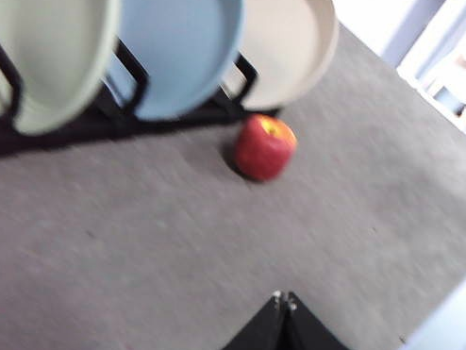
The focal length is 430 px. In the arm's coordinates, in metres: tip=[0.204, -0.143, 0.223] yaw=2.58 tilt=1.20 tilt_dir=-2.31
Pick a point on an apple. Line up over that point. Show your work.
Apple: at (264, 147)
Where the gripper would land: below the image
Offset right in the image ≈ 0.045 m
Offset up in the image ≈ 0.320 m
Image right, in the arm's axes = (cos(yaw), sin(yaw)) = (cos(2.58), sin(2.58)) = (-0.846, 0.533)
Image up, in the arm's axes = (-sin(yaw), cos(yaw)) = (-0.533, -0.846)
Move = offset right × image right + offset up × image up = 0.045 × (-0.846, 0.533) + 0.320 × (-0.533, -0.846) = (-0.209, -0.247) m
Goal = tip + move = (0.204, -0.143) + (-0.209, -0.247) = (-0.005, -0.390) m
Distance to move = √((-0.209)² + (-0.247)²) = 0.324 m
Lined up before moving (within 0.02 m)? 0.324 ≥ 0.02, so no
